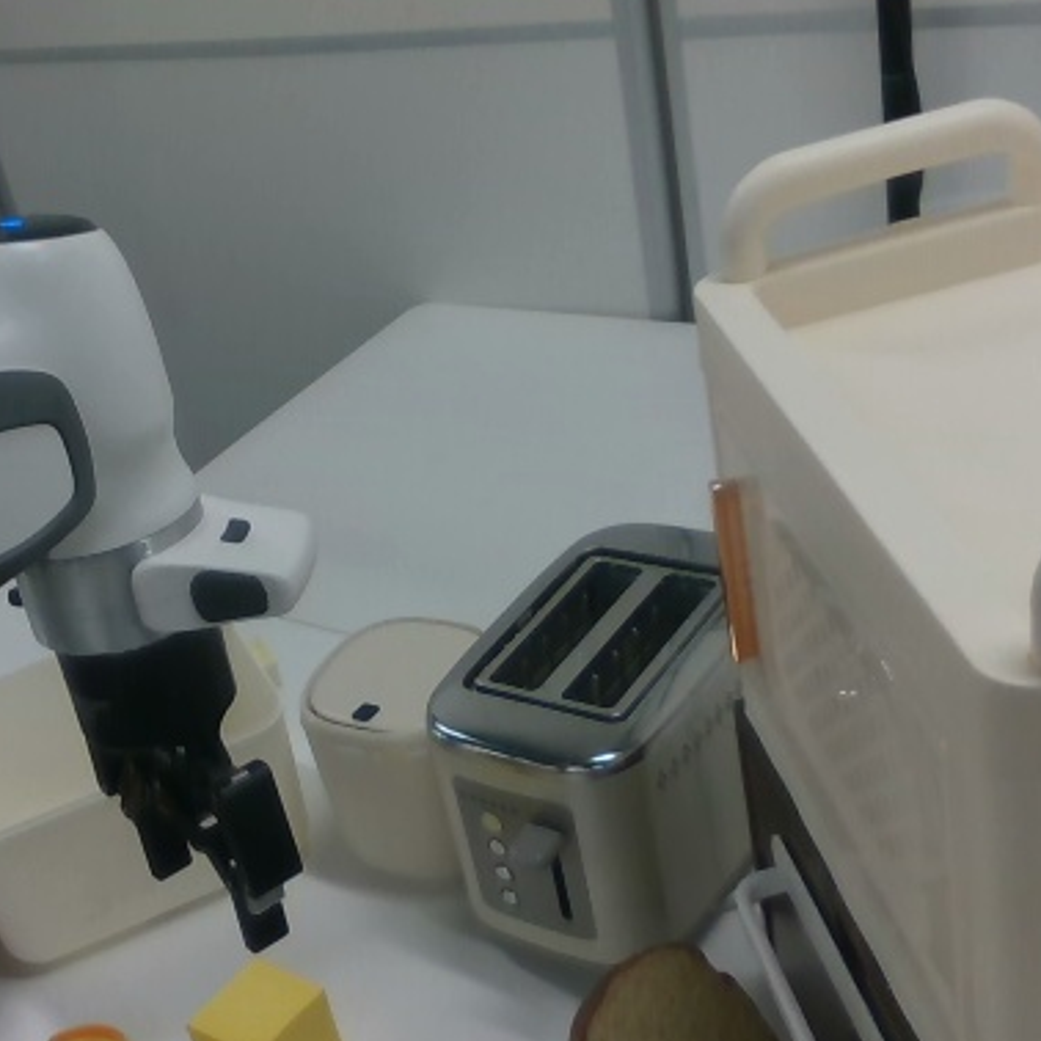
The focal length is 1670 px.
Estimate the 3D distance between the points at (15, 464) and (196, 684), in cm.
15.5
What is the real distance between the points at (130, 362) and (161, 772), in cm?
19.9
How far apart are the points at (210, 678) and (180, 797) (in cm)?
6.1
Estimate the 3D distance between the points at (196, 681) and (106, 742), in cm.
5.1
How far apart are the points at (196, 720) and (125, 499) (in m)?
0.112
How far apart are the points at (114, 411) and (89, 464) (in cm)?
2.4
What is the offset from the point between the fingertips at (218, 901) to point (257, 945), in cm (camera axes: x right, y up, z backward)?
2.2, -1.4, 4.3
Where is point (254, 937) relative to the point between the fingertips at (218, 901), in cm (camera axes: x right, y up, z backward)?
2.1, -0.9, 4.6
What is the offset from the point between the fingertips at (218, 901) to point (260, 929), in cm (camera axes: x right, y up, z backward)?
2.4, -0.4, 5.1
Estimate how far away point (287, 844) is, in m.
0.754
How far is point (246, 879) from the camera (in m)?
0.752
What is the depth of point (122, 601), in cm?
70.8
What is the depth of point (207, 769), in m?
0.756
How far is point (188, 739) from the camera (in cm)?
75.1
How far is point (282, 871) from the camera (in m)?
0.756
